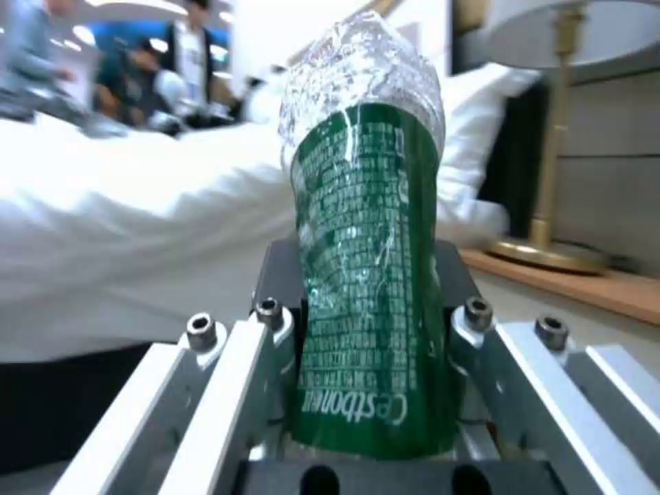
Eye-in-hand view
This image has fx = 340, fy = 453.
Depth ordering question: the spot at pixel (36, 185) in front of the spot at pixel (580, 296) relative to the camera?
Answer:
yes
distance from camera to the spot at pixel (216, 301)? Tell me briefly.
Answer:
53.5 cm, roughly.
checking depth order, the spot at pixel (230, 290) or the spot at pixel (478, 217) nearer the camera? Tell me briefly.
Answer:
The spot at pixel (230, 290), it seems.
